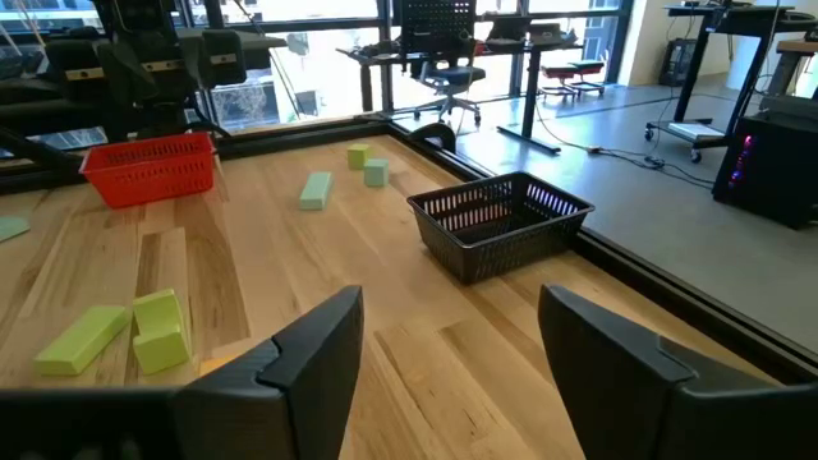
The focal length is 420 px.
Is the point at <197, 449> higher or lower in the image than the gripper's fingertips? lower
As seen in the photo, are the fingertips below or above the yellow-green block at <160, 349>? above
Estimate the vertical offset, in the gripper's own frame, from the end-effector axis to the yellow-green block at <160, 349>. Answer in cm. 12.7 centimetres down
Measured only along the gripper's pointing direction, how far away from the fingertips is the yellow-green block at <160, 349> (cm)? 15.0 centimetres
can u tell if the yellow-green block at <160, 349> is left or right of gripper left
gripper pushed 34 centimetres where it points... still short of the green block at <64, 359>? no
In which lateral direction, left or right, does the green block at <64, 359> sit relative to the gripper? left
